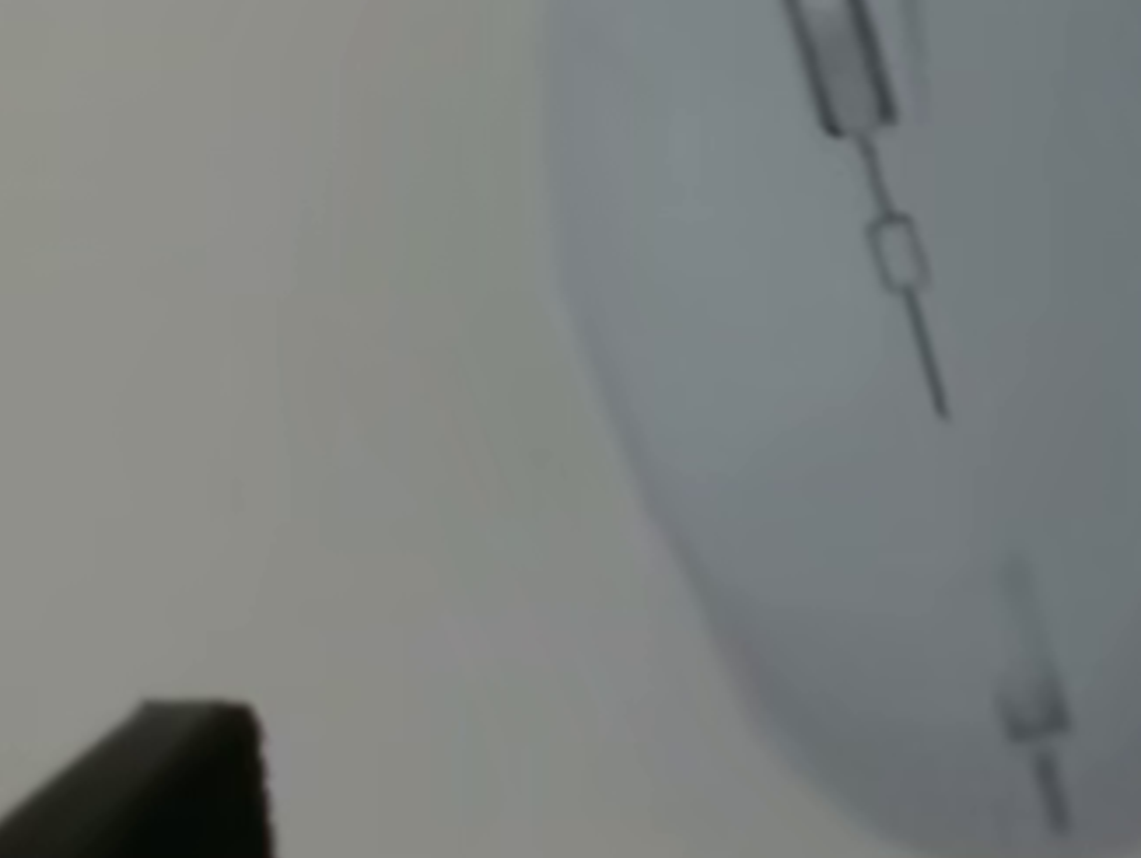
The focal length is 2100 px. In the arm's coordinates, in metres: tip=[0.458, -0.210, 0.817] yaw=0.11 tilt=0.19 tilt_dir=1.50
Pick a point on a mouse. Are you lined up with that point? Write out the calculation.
Mouse: pixel (901, 323)
Where the gripper would land: (897, 440)
Offset right in the picture: about 0.000 m
Offset up in the picture: about 0.010 m
Picture right, in the arm's axes = (cos(yaw), sin(yaw)) = (cos(0.11), sin(0.11)) = (0.994, 0.110)
Picture up, in the arm's axes = (-sin(yaw), cos(yaw)) = (-0.110, 0.994)
Move = offset right * picture right + offset up * picture up = 0.000 * (0.994, 0.110) + 0.010 * (-0.110, 0.994) = (-0.001, 0.010) m
New position = tip + move = (0.458, -0.210) + (-0.001, 0.010) = (0.457, -0.200) m
Length of the move = sqrt((-0.001)^2 + 0.010^2) = 0.010 m
Lined up (within 0.02 m)? 0.010 < 0.02, so yes
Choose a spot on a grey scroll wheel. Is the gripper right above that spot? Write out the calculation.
Grey scroll wheel: pixel (827, 50)
Where the gripper would land: (897, 440)
Offset right in the picture: about -0.005 m
Offset up in the picture: about 0.034 m
Picture right, in the arm's axes = (cos(yaw), sin(yaw)) = (cos(0.11), sin(0.11)) = (0.994, 0.110)
Picture up, in the arm's axes = (-sin(yaw), cos(yaw)) = (-0.110, 0.994)
Move = offset right * picture right + offset up * picture up = -0.005 * (0.994, 0.110) + 0.034 * (-0.110, 0.994) = (-0.009, 0.033) m
New position = tip + move = (0.458, -0.210) + (-0.009, 0.033) = (0.449, -0.177) m
Length of the move = sqrt((-0.009)^2 + 0.033^2) = 0.034 m
Lined up (within 0.02 m)? 0.034 >= 0.02, so no
